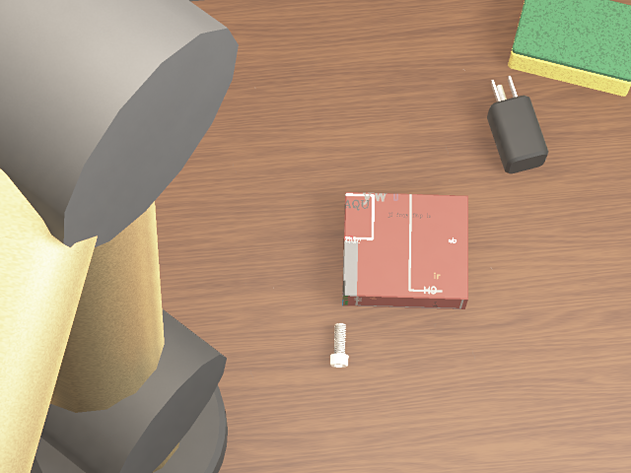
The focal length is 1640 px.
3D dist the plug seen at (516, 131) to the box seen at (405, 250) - 11.9 centimeters
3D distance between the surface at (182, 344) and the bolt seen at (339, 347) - 23.1 centimeters
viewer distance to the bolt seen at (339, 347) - 113.0 centimeters
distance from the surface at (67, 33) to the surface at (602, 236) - 66.9 centimeters
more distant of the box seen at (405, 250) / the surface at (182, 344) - the box seen at (405, 250)
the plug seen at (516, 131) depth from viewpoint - 116.2 centimeters
